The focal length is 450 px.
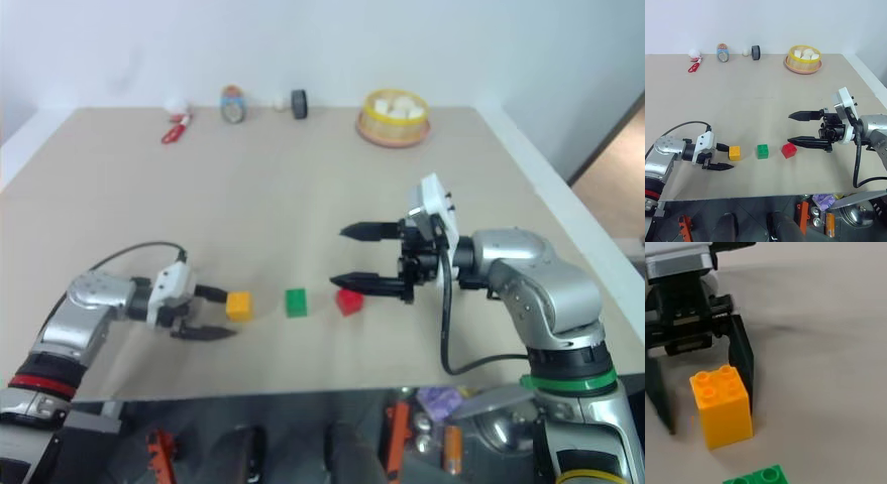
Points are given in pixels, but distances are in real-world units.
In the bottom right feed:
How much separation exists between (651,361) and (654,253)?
77 mm

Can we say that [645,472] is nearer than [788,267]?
Yes

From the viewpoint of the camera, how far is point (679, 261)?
0.269 m

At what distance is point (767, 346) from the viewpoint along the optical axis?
356mm

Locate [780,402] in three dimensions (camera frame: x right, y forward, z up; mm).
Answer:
(9, 306, -27)

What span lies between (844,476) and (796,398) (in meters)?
0.069

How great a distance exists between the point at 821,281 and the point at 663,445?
0.230 m

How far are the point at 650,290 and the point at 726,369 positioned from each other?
0.087 m

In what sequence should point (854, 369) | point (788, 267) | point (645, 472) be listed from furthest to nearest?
point (788, 267) → point (854, 369) → point (645, 472)

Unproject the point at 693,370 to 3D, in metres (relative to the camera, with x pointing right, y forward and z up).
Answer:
(-0.056, 0.338, -0.006)

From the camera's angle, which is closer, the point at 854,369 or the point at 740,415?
the point at 740,415

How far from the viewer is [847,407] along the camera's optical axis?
300mm

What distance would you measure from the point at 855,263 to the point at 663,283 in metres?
0.232

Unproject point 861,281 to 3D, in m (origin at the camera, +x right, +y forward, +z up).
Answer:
(0.088, 0.427, 0.076)

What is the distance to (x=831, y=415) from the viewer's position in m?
0.295

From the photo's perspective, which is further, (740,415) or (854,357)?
(854,357)

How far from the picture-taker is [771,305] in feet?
1.323

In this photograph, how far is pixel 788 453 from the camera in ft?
0.892

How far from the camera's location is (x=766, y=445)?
278mm

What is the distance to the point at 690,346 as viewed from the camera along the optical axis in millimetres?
335

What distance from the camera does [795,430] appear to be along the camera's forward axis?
0.287 metres

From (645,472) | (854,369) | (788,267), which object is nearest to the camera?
(645,472)

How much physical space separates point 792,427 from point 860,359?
3.31 inches
